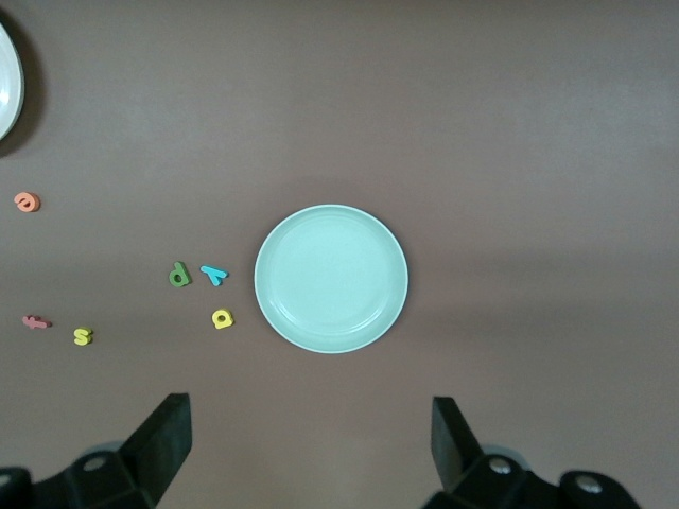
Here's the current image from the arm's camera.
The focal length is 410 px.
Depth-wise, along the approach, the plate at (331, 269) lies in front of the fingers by 15.3 in.
